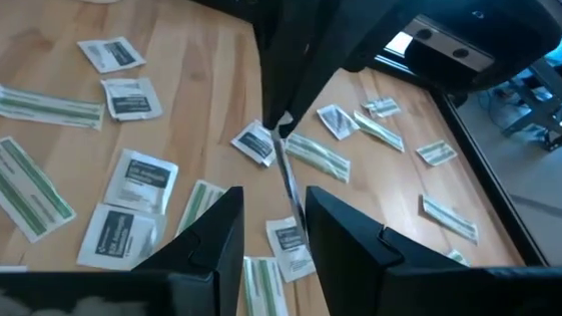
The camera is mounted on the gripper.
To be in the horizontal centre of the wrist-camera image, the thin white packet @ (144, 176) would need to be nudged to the right.
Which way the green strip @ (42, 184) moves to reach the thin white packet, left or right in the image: right.
